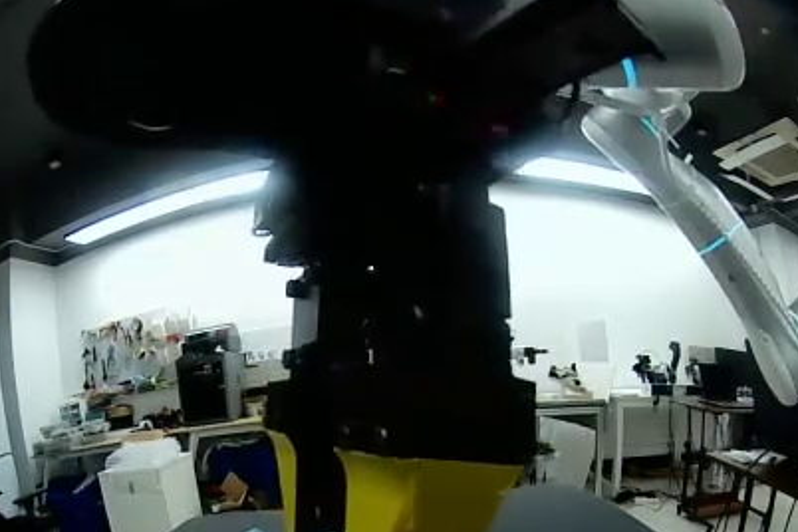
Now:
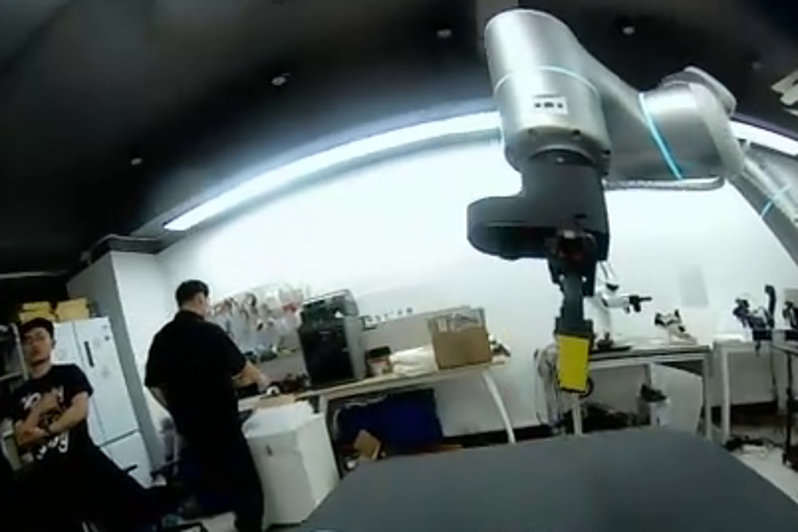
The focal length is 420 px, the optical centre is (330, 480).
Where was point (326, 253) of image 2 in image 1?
[218, 284]
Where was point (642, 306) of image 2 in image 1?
[536, 358]
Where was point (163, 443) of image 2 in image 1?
[34, 470]
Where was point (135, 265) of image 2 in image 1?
[32, 275]
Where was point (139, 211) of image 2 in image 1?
[45, 218]
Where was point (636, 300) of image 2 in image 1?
[531, 352]
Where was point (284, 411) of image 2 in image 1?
[152, 447]
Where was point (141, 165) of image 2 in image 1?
[58, 169]
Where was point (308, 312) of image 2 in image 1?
[190, 344]
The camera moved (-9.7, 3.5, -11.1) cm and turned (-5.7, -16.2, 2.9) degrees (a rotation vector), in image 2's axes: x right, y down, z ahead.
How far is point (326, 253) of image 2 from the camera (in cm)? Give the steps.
In image 1: (218, 284)
Lens distortion: too large to triangulate
Estimated depth ≈ 306.7 cm
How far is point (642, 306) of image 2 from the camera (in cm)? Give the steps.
In image 1: (536, 358)
Lens distortion: too large to triangulate
Estimated depth ≈ 201.5 cm
